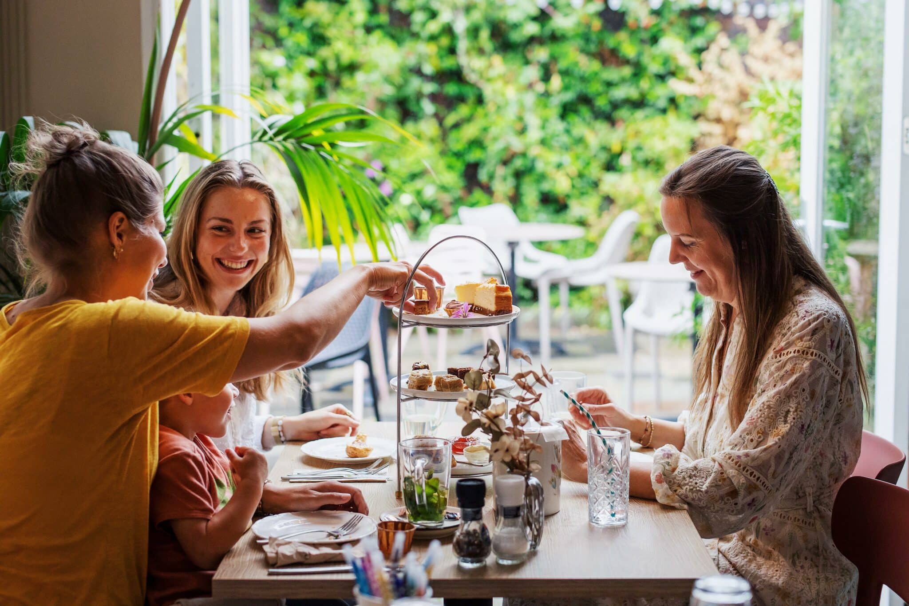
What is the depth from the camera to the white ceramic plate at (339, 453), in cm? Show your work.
Opposite edges: (301, 450), (396, 450)
Physical size across the line of sight ~ 22.0 cm
Apparent size = 396 - 301 = 95 px
Focal length ~ 870 px
Depth = focal length * physical size / apparent size = 870 * 22.0 / 95 = 201.5 cm
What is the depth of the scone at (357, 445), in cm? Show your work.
Opposite edges: (345, 448), (373, 448)
Physical size across the line of sight ~ 6.2 cm
Apparent size = 373 - 345 = 28 px
Depth = focal length * physical size / apparent size = 870 * 6.2 / 28 = 192.6 cm
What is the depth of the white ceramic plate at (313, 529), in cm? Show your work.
Opposite edges: (251, 527), (376, 527)
Physical size across the line of sight ~ 21.9 cm
Apparent size = 376 - 251 = 125 px
Depth = focal length * physical size / apparent size = 870 * 21.9 / 125 = 152.4 cm
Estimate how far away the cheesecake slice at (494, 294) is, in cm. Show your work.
Opposite edges: (474, 297), (512, 297)
Physical size across the line of sight ~ 8.2 cm
Apparent size = 512 - 474 = 38 px
Depth = focal length * physical size / apparent size = 870 * 8.2 / 38 = 187.7 cm
